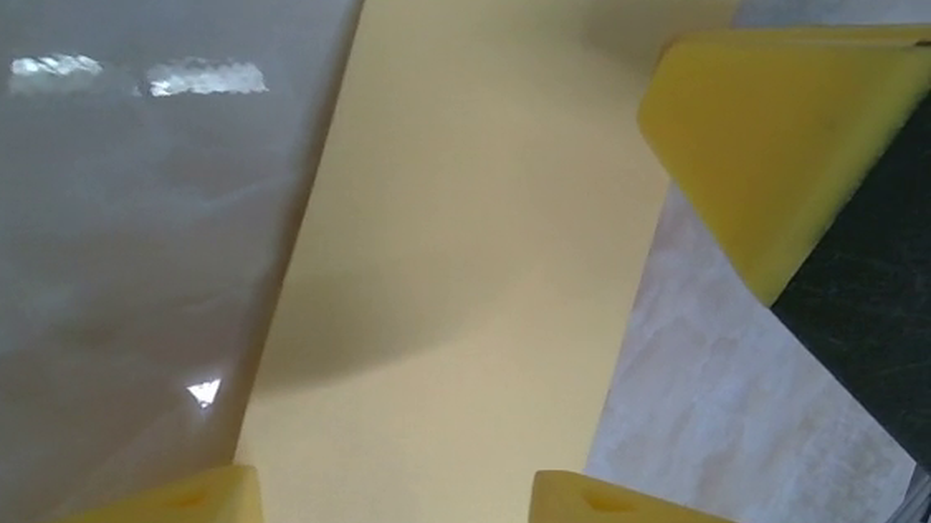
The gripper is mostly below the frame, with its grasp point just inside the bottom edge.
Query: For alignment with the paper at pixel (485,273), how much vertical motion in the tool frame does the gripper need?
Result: Roughly 16 mm up.
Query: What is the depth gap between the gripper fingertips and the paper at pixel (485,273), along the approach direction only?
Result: 41 mm.
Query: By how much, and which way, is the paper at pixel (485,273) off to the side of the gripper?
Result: Just about 17 mm to the right.
